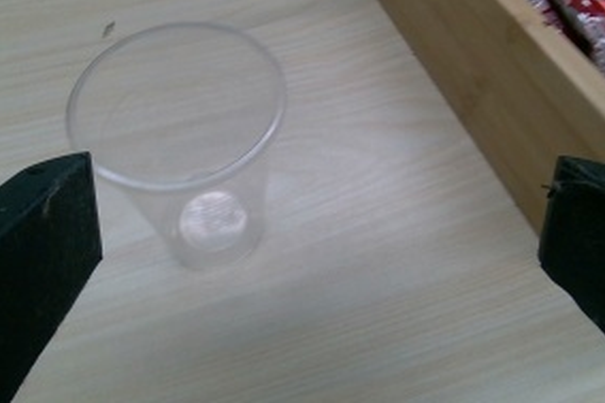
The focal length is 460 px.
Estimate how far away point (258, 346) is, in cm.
19.3
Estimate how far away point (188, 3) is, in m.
0.32
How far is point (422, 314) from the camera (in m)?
0.20
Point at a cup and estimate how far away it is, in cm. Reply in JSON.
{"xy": [180, 137], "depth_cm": 19.2}
